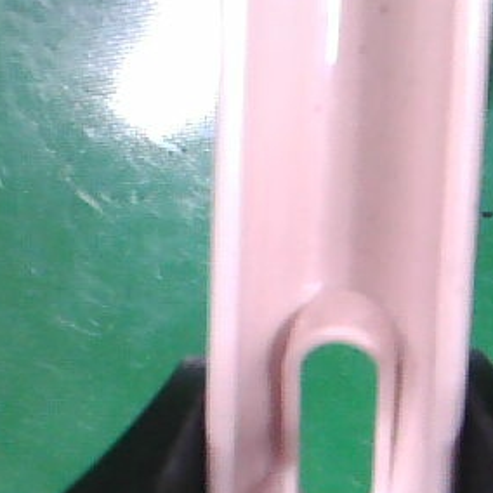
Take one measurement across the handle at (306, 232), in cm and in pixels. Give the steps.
Actual size ≈ 3.3 cm
Edge pixels: (212, 231), (474, 236)
Size in pixels = √((474 − 212)² + (236 − 231)²) = 262 px
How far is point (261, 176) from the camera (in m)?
0.110
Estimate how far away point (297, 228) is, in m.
0.117
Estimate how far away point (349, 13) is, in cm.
11.7
